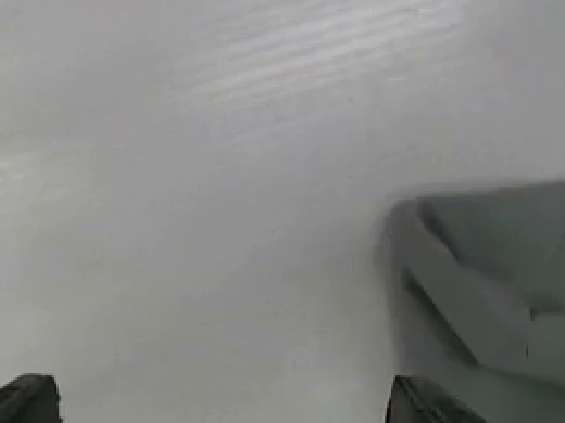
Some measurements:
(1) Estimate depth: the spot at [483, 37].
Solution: About 294 mm.
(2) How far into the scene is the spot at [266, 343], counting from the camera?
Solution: Estimated at 284 mm.
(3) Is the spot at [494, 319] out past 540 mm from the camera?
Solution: no
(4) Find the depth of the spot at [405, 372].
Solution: Somewhere near 295 mm.
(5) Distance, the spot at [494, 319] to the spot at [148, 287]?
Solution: ~122 mm
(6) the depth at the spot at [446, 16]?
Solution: I'd say 291 mm.
